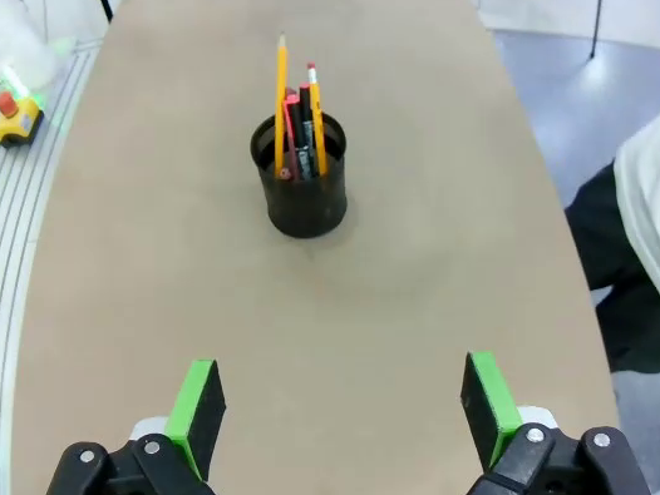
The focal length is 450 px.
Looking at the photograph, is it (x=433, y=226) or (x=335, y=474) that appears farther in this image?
(x=433, y=226)

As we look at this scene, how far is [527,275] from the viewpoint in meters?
0.423

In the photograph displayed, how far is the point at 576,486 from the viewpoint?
3.43 inches

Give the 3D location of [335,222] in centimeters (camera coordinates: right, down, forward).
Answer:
(0.5, -2.4, 44.3)

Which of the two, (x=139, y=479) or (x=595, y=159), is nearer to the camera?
(x=139, y=479)

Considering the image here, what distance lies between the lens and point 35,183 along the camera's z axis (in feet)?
2.194

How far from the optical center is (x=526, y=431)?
0.096 meters

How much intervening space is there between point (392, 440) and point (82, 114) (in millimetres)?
561

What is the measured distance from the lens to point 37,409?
1.222 feet

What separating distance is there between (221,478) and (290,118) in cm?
31.4

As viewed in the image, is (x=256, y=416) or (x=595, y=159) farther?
(x=595, y=159)

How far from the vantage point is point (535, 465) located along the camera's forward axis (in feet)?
0.280

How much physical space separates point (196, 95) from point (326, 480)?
0.472m

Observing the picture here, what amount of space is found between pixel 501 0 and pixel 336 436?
2.582 m

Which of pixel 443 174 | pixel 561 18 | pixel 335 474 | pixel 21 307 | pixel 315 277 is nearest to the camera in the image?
pixel 335 474

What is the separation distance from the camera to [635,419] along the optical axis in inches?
46.24

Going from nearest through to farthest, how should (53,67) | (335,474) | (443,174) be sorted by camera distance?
(335,474), (443,174), (53,67)

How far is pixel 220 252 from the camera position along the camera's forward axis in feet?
1.464

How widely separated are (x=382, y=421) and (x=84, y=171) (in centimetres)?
44.6

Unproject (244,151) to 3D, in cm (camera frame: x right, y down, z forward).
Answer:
(-9.8, -11.0, 50.5)

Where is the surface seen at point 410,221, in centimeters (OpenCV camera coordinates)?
(8.2, -2.7, 45.5)

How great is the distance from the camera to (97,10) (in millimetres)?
1679

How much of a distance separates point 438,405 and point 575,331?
0.155 meters
